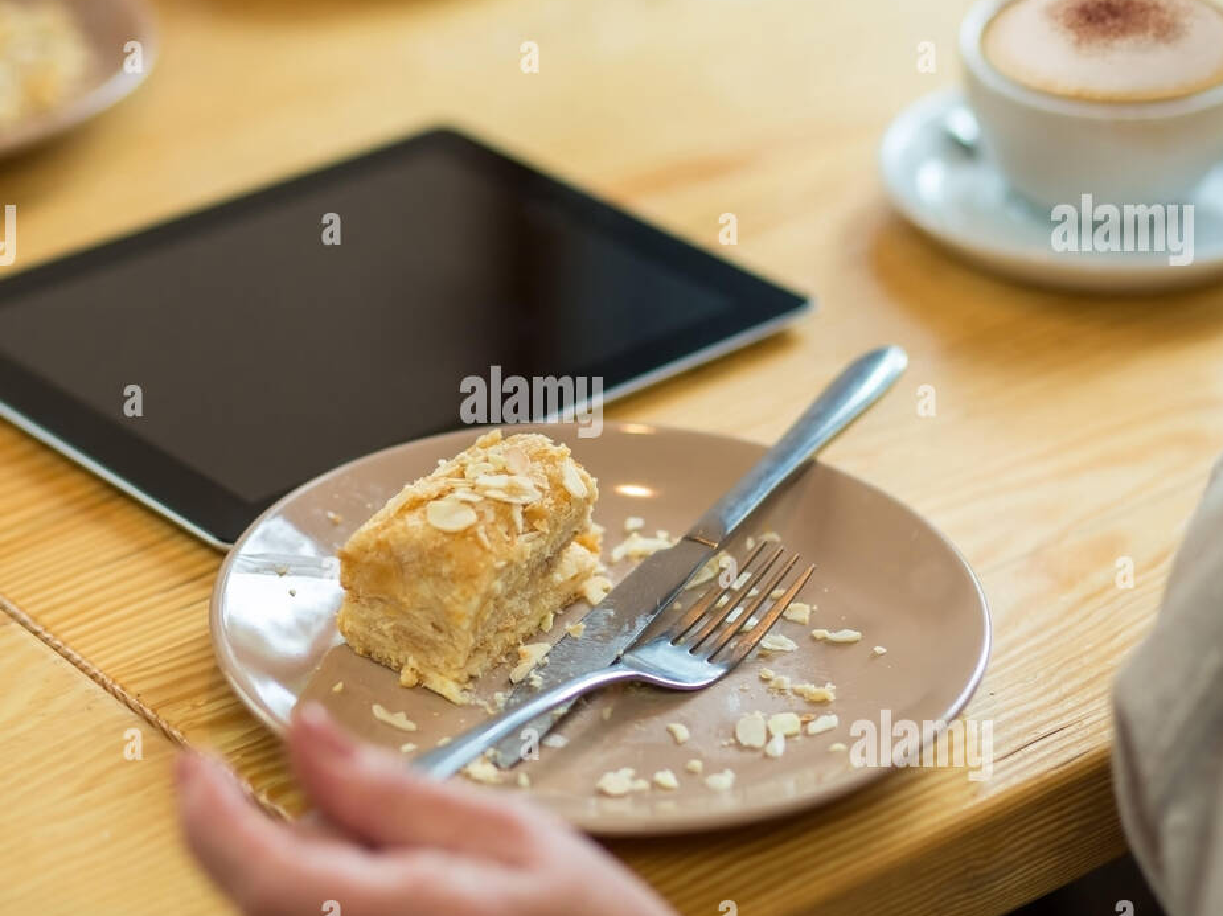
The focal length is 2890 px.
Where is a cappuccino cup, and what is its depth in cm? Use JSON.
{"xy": [1120, 87], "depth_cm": 98.3}
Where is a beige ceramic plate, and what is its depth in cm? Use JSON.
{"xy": [630, 719], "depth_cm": 77.0}
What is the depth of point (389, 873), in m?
0.669
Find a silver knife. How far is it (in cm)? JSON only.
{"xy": [670, 567], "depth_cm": 81.3}
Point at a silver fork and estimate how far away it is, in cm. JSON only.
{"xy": [657, 653], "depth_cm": 78.4}
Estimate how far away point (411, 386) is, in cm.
92.4
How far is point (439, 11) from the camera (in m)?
1.205
